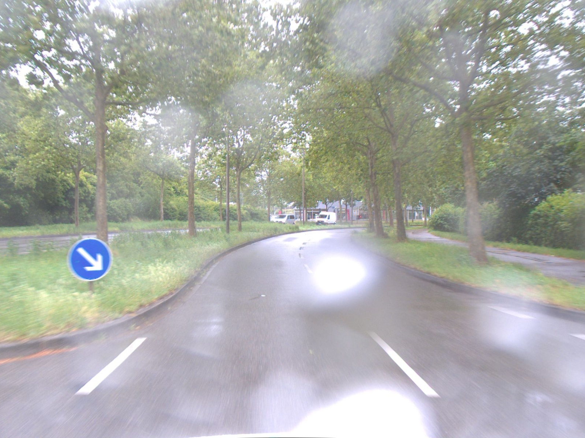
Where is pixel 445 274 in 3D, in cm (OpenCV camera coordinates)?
(394, 136, 1525)

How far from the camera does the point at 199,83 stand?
19699 mm

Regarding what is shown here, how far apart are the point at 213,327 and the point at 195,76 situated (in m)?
11.7

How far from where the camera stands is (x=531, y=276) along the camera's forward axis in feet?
45.9

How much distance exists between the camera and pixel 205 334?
848 centimetres

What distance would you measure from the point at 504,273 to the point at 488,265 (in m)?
2.83

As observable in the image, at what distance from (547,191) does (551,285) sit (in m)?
26.0

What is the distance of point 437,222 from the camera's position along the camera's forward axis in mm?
67735

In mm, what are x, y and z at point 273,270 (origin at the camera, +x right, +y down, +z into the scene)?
(-530, 1398, 16736)

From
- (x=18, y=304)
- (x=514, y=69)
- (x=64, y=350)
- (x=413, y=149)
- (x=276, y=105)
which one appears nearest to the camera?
(x=18, y=304)

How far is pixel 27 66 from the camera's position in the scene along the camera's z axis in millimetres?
19132

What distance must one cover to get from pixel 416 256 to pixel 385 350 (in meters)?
12.8

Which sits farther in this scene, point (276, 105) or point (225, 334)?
point (276, 105)

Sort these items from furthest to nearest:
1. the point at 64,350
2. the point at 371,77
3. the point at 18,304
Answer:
the point at 371,77 → the point at 64,350 → the point at 18,304

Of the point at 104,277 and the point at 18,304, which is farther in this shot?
the point at 104,277

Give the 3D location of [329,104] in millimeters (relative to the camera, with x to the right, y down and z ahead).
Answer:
(1728, -5040, 27148)

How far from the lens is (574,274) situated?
16.1 meters

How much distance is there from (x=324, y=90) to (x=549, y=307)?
58.4ft

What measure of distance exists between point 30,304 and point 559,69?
14.8m

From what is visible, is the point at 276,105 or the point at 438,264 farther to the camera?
the point at 276,105

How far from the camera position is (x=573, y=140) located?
2390 cm

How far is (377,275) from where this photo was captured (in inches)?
656

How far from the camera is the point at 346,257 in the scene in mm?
23027
